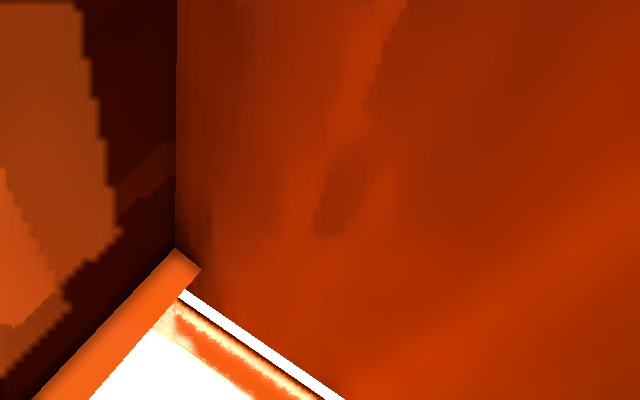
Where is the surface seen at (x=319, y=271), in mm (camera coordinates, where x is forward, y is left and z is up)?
(163, 0, -24)

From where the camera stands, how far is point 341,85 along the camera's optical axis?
0.105m

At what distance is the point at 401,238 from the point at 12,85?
9.4cm

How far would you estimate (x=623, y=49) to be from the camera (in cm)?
7.3

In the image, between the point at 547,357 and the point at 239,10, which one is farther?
the point at 547,357

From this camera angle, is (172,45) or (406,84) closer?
(406,84)

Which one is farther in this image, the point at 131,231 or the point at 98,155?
the point at 131,231

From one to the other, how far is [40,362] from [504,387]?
152mm

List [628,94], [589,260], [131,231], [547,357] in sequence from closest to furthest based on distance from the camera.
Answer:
1. [628,94]
2. [589,260]
3. [547,357]
4. [131,231]

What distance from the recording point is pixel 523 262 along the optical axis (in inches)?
4.44

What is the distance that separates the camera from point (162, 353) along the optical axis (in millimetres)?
272

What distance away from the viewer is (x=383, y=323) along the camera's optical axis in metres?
0.165

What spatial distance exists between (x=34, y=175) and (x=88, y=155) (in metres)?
0.015

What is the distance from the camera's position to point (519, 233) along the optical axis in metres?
0.107

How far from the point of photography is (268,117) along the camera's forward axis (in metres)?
0.124

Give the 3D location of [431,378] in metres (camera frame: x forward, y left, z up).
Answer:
(0.174, -0.040, -0.065)

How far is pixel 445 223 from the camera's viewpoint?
0.117 m

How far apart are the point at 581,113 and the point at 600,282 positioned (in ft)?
0.142

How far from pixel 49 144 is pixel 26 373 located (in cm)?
9.3

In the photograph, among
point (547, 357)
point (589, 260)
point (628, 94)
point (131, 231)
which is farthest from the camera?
point (131, 231)

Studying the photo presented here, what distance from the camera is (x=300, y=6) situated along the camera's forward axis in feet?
0.318

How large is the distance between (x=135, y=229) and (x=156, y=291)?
0.153 ft

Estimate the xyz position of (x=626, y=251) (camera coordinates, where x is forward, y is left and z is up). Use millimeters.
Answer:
(97, -62, -10)
